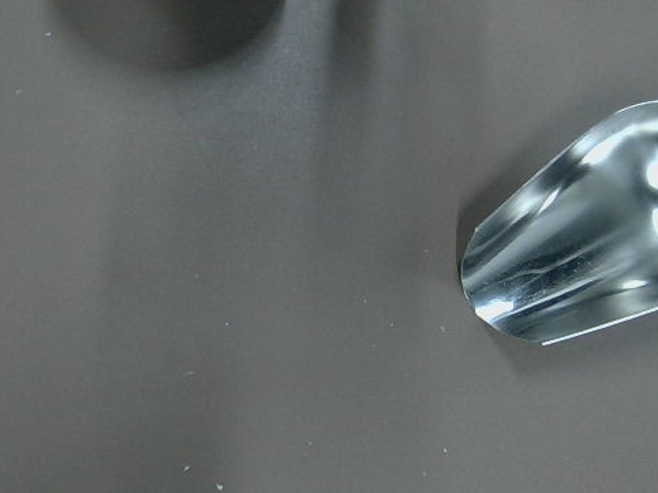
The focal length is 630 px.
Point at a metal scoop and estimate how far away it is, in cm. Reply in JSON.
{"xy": [586, 251], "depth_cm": 32.4}
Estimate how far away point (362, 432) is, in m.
0.33
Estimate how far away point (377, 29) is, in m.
0.36
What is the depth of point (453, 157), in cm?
35.1
